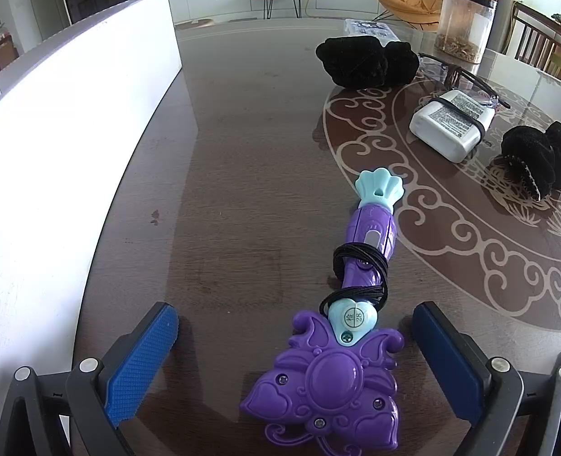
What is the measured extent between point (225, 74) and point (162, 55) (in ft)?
0.225

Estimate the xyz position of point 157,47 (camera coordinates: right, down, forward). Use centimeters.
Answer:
(-11.6, -16.6, 20.1)

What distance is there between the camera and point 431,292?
0.114m

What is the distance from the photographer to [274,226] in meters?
0.139

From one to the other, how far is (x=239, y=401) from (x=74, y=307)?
0.094 metres

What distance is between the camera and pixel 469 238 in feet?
0.421

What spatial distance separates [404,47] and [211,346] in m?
0.262

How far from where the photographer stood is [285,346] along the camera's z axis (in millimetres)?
106

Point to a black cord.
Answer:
(362,294)

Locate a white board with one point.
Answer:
[51,147]

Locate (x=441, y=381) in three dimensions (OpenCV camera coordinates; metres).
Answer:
(0.055, 0.054, 0.074)

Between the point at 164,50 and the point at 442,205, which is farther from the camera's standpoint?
the point at 164,50

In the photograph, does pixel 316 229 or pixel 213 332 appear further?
pixel 316 229

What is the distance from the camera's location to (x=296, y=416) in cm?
7.4

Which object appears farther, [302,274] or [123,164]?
[123,164]

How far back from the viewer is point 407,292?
115 millimetres

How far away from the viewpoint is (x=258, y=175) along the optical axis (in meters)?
0.160

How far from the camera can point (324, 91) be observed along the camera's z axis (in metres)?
0.214

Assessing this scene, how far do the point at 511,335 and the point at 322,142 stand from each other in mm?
161
